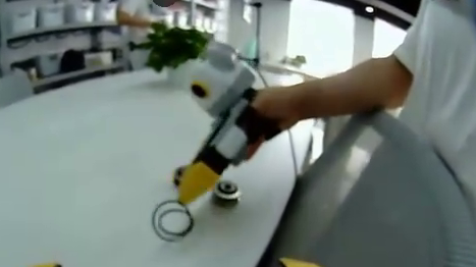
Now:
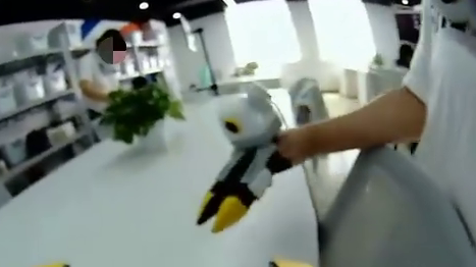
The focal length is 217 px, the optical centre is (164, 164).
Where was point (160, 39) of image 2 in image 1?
[220, 4]
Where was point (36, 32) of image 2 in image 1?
out of view
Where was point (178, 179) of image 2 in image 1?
[190, 106]
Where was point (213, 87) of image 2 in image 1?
[255, 60]
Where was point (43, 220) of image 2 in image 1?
[58, 111]
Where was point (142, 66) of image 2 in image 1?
[194, 22]
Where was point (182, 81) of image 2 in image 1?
hidden
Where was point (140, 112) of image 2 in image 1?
[176, 46]
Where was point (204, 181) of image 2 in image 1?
hidden
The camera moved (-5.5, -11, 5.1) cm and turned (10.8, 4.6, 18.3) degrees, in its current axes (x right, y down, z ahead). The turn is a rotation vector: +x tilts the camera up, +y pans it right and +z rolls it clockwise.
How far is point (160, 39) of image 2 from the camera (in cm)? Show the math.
Match in image 1: (220, 4)
Lens distortion: too large to triangulate
Depth ≈ 400.4 cm
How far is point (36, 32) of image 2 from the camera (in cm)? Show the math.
Match in image 1: out of view, so can't triangulate
Depth ≈ 220.1 cm
